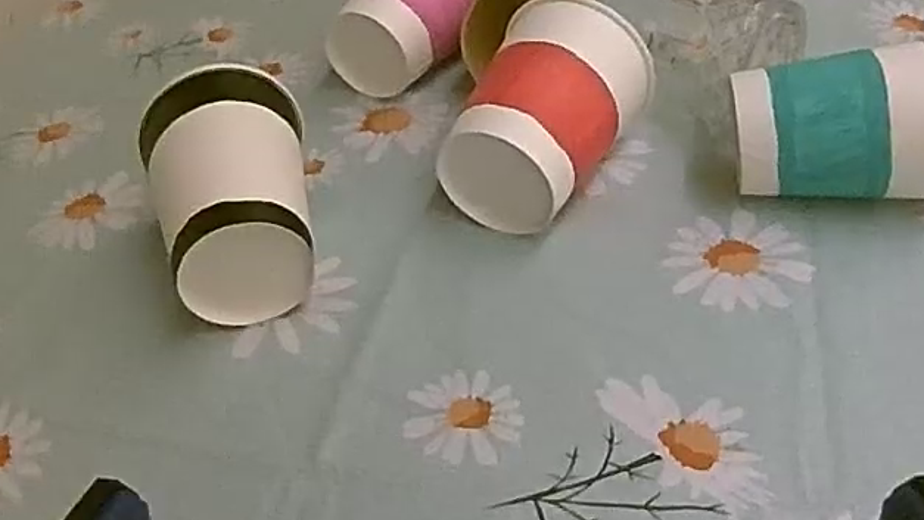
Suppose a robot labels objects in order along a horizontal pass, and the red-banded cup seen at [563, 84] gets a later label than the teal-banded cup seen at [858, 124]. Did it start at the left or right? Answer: Right
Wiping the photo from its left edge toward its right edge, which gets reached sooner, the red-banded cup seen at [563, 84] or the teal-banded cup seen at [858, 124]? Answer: The red-banded cup
